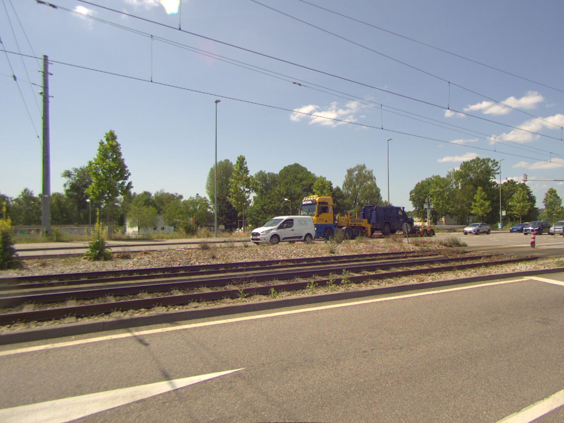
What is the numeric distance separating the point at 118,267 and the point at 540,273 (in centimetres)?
1209

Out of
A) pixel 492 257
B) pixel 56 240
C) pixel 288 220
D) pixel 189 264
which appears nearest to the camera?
pixel 189 264

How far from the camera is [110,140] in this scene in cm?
2742

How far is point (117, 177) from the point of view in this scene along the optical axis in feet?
91.1

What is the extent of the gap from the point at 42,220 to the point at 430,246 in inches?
983

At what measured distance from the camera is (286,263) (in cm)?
1144

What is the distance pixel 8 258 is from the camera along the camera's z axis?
36.2 ft

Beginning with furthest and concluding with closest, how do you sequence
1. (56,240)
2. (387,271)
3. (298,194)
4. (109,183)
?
1. (298,194)
2. (109,183)
3. (56,240)
4. (387,271)

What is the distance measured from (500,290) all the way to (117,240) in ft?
77.7

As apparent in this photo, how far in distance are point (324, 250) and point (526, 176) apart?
3304 centimetres

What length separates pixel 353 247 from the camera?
17541 millimetres

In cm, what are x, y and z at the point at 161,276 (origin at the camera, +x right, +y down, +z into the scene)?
(-315, 165, 921)

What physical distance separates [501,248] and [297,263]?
11.3m

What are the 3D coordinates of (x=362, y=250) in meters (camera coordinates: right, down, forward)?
(3.93, 1.85, 16.83)

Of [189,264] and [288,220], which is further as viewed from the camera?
[288,220]

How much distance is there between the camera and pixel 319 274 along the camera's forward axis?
10137 mm

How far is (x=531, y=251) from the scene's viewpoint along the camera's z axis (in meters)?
14.9

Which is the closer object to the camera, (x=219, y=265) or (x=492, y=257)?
(x=219, y=265)

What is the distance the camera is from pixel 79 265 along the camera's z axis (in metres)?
11.2

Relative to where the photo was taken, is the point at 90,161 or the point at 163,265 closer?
the point at 163,265

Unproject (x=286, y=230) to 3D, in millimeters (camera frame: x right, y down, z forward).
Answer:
(273, 1143, 21371)

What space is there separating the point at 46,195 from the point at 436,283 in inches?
1024

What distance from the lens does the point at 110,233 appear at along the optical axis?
1068 inches
